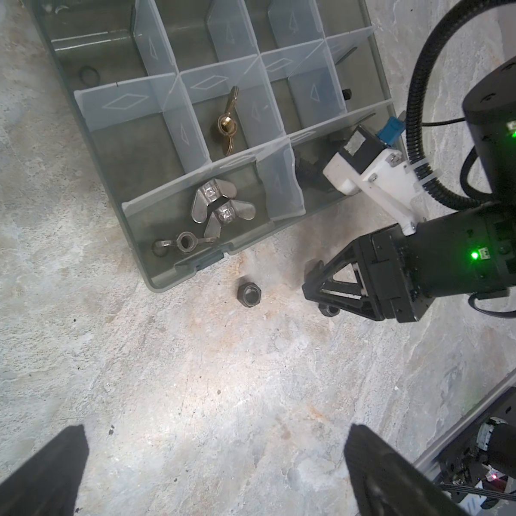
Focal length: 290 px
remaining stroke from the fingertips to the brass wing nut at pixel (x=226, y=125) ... 0.244 m
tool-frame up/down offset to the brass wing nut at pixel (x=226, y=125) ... up 0.083 m
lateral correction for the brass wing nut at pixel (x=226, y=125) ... right
